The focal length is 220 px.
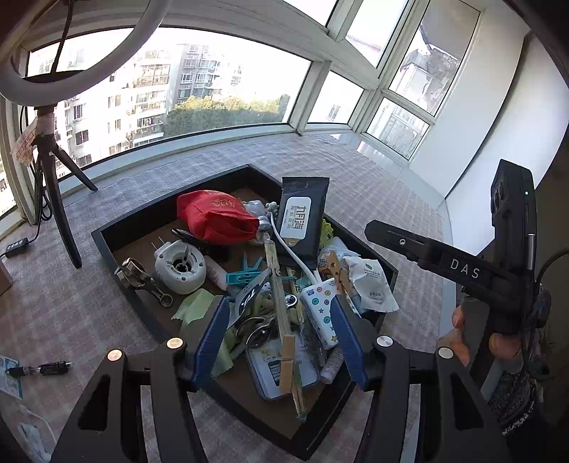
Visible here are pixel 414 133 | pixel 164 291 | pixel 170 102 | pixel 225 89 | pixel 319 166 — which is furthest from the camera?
pixel 414 133

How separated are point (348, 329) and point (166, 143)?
52.4 centimetres

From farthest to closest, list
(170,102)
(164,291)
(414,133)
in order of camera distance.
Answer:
1. (414,133)
2. (170,102)
3. (164,291)

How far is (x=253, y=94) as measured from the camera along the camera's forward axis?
529 millimetres

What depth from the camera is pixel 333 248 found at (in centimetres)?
32.2

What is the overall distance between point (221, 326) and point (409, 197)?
870 mm

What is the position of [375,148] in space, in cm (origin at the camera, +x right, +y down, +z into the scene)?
(55.1, -54.4, 110.2)

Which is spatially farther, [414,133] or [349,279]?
[414,133]

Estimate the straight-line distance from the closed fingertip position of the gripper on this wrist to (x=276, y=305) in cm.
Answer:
9.7

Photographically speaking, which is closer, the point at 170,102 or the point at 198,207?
the point at 198,207

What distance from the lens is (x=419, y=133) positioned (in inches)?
40.92

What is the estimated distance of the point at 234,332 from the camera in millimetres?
201

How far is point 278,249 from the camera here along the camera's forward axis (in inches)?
12.11

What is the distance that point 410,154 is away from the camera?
1.15m

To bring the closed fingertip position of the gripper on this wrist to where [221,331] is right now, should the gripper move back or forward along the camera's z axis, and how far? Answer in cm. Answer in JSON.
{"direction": "back", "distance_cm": 3.8}

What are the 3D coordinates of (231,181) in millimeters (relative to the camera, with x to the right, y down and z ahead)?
(-90, -110, 380)

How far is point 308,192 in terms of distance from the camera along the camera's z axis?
0.32 m

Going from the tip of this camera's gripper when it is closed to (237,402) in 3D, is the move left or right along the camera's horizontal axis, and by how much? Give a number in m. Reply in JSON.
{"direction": "left", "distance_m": 0.037}

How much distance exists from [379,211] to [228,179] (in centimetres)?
40.6

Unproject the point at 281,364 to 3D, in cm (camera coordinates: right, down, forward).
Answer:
(0.0, 11.5, 18.1)

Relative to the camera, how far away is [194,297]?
0.713ft

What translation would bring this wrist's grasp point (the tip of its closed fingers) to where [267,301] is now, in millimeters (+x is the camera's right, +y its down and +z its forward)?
(-14, 31, 100)

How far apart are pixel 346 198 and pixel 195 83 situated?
466 mm

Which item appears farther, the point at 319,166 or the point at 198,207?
the point at 319,166

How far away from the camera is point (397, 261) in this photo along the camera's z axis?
420 mm

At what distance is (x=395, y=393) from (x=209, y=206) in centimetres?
26.3

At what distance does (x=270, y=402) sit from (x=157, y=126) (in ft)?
1.76
